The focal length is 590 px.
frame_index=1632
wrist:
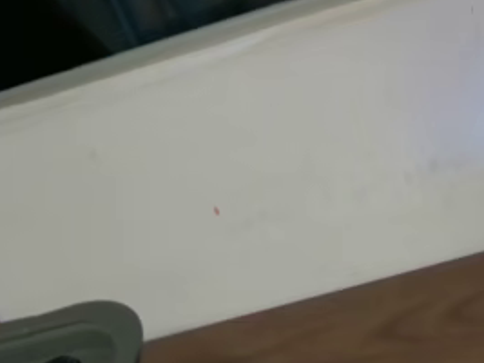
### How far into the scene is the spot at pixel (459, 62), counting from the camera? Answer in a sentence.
Seen from the camera, the spot at pixel (459, 62) lies at a depth of 0.632 metres.

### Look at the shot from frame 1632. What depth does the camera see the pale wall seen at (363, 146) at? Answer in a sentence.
The pale wall seen at (363, 146) is at a depth of 0.692 metres.

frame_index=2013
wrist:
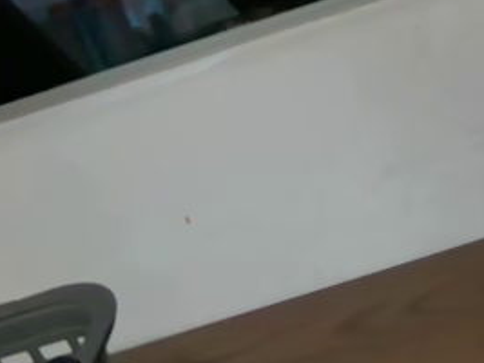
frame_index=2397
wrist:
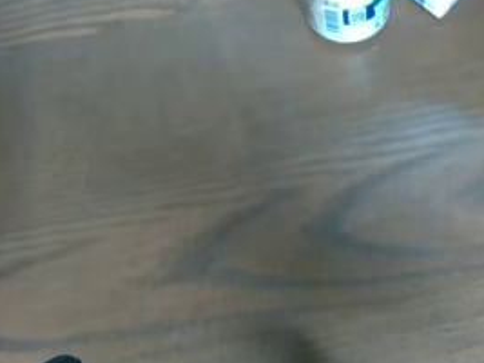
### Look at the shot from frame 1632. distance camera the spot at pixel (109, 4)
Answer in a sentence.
The image puts the spot at pixel (109, 4) at a depth of 0.681 metres.

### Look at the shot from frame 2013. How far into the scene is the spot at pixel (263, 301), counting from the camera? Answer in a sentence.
The distance from the camera to the spot at pixel (263, 301) is 0.848 metres.

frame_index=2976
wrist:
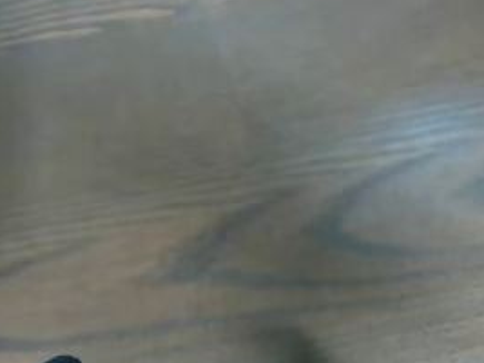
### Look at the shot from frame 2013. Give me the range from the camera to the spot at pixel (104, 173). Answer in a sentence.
Looking through the camera, the spot at pixel (104, 173) is about 0.782 metres away.

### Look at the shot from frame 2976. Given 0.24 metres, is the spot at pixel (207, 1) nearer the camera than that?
no

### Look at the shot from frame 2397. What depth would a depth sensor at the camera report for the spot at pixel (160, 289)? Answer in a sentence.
The spot at pixel (160, 289) is at a depth of 0.402 metres.

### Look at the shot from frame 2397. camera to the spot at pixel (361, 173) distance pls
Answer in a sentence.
The spot at pixel (361, 173) lies at roughly 0.406 metres from the camera.

